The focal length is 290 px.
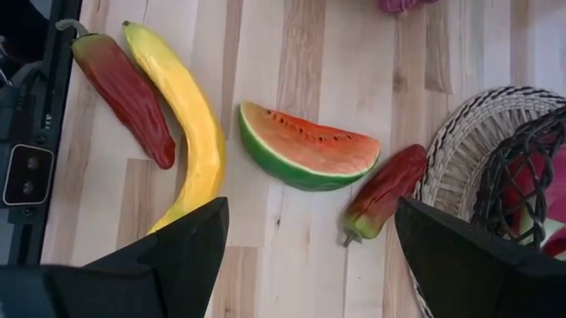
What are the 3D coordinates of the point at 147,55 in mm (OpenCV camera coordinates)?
(-118, -90, 243)

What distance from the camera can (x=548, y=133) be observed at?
26.3cm

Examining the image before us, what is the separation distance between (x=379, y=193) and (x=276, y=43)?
0.622 feet

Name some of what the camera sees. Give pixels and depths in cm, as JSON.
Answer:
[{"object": "long red pepper", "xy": [120, 85], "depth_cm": 23.7}]

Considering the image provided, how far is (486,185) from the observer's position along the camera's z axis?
1.014 feet

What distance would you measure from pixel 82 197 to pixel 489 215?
396 mm

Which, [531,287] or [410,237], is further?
[410,237]

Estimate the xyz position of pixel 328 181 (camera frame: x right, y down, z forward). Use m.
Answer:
(0.039, 0.019, 0.260)

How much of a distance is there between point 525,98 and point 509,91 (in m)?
0.027

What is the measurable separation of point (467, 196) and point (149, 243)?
363 mm

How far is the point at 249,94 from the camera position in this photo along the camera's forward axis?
0.950 ft

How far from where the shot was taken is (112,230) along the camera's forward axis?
9.79 inches

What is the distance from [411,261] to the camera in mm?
95

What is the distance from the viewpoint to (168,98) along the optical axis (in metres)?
0.243

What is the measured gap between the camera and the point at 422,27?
0.349 m

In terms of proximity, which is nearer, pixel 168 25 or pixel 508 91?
pixel 168 25

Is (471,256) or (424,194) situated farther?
(424,194)

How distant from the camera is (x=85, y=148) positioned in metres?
0.250
